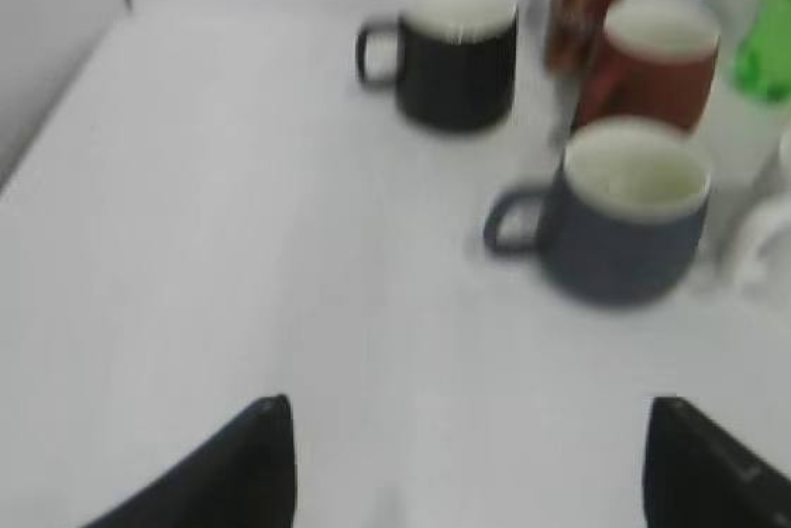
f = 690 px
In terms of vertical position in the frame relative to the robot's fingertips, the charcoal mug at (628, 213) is further up.
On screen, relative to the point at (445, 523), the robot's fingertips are higher.
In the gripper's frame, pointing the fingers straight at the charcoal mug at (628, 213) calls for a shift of 8.3 cm to the right and 2.9 cm down.
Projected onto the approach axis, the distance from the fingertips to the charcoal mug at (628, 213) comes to 22.7 cm.
